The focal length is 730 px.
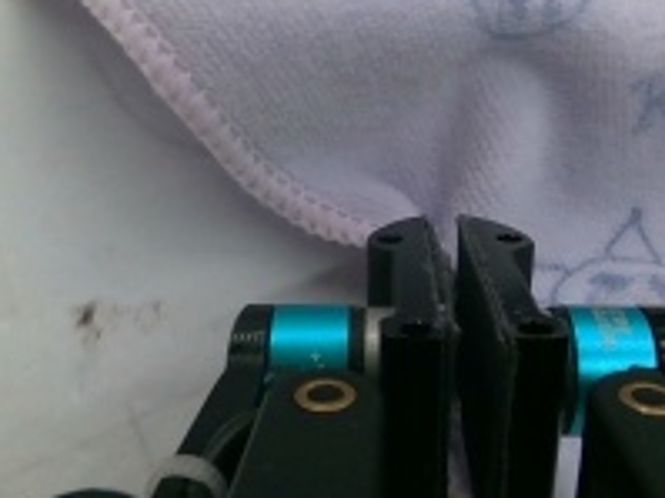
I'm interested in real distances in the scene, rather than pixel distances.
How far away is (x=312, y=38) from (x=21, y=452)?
0.248ft

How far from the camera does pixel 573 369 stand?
0.077m

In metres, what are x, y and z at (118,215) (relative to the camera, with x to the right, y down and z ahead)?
(-0.035, -0.005, 0.120)

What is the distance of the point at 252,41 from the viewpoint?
0.382 ft

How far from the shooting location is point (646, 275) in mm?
110

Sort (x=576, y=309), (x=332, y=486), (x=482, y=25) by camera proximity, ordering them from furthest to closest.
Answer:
(x=482, y=25), (x=576, y=309), (x=332, y=486)

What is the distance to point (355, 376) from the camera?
0.243 ft

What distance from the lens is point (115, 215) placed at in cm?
12.0

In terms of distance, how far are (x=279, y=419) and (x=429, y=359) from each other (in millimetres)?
18

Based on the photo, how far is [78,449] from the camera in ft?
0.332

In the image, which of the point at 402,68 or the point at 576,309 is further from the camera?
the point at 402,68

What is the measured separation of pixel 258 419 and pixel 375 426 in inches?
0.42

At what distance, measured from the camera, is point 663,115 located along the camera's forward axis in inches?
5.24

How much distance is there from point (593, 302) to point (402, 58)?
0.052m

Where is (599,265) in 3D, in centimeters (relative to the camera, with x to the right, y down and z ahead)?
(4.2, 0.3, 11.1)

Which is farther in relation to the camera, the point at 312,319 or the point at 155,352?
the point at 155,352

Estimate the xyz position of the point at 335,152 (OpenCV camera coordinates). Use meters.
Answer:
(0.001, -0.015, 0.116)

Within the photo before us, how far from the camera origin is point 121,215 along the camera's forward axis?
4.73 inches

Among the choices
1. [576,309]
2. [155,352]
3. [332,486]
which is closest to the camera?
[332,486]

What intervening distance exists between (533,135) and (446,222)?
0.027 meters

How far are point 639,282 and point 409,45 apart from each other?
55 millimetres

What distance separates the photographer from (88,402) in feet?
0.343

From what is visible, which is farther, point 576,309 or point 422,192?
point 422,192
